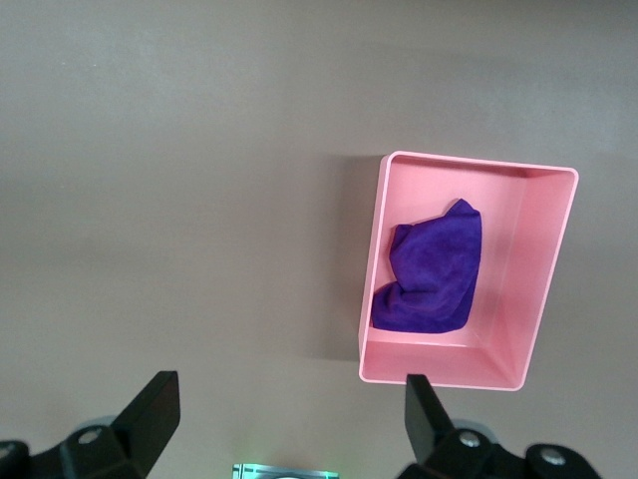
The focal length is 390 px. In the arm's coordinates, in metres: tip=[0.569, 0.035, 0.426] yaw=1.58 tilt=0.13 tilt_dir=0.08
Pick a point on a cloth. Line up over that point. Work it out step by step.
Cloth: pixel (435, 253)
Going straight down, the gripper lands at: (308, 212)
Gap right in the image ≈ 0.187 m
Gap up in the image ≈ -0.060 m
Image right, in the arm's axes = (cos(yaw), sin(yaw)) = (cos(1.58), sin(1.58)) = (-0.009, 1.000)
Image up, in the arm's axes = (-sin(yaw), cos(yaw)) = (-1.000, -0.009)
Move = gap right × image right + gap up × image up = 0.187 × (-0.009, 1.000) + (-0.060) × (-1.000, -0.009) = (0.058, 0.188) m
New position = tip + move = (0.569, 0.035) + (0.058, 0.188) = (0.627, 0.223) m
Distance to move = √(0.058² + 0.188²) = 0.197 m
Lined up already (within 0.02 m)? 0.197 ≥ 0.02, so no
